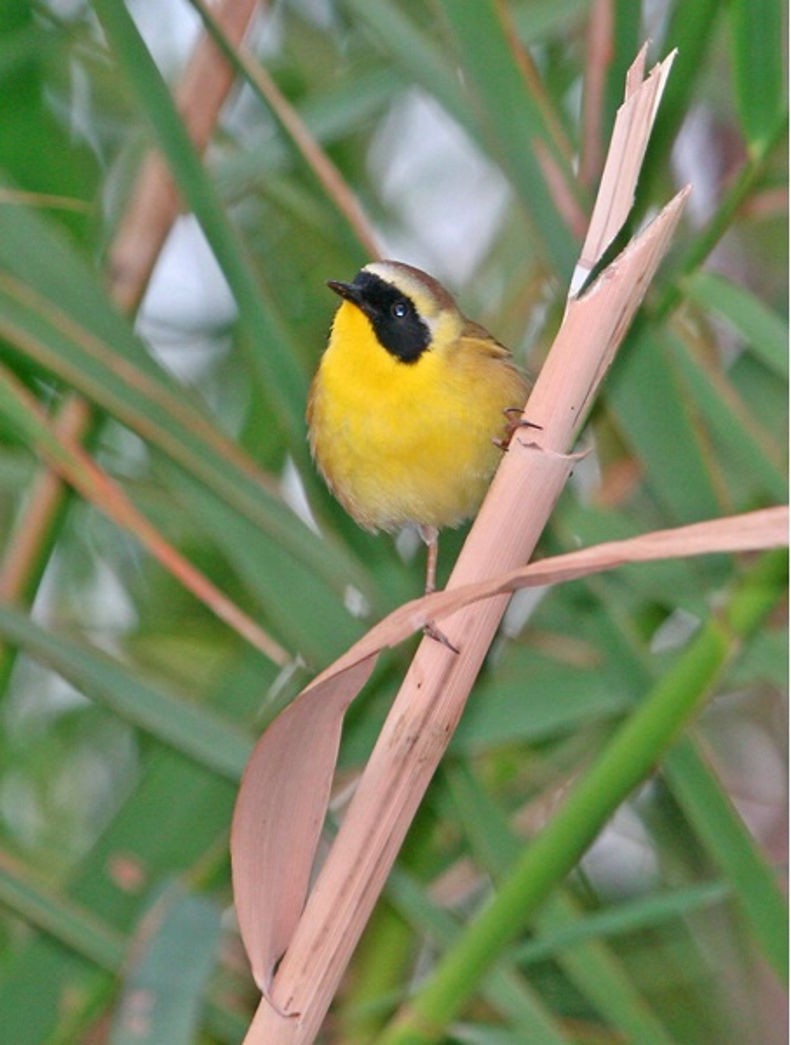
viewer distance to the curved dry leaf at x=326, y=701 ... 45.1 centimetres
